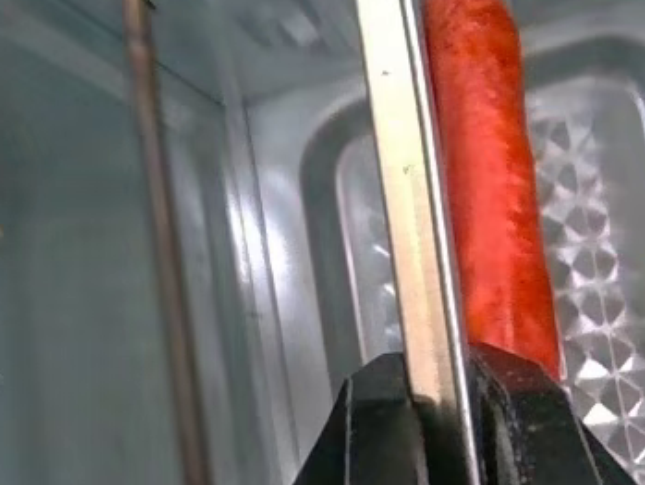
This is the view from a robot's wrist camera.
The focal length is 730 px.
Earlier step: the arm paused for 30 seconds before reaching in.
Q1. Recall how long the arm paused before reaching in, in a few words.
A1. 30 seconds

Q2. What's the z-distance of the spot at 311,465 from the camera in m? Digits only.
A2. 0.07

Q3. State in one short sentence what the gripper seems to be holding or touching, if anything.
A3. The black fingers seem to be on either side of a long, narrow metal strip.

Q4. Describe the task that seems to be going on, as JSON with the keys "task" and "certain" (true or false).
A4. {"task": "handling a long item inside a metal-lined space", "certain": false}

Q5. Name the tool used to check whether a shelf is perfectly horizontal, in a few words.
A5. a spirit level

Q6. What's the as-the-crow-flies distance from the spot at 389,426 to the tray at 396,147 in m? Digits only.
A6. 0.03

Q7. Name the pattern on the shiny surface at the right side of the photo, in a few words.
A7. raised, faceted diamond-like shapes

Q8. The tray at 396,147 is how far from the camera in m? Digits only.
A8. 0.08

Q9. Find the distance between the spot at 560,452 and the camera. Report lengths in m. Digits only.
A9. 0.07

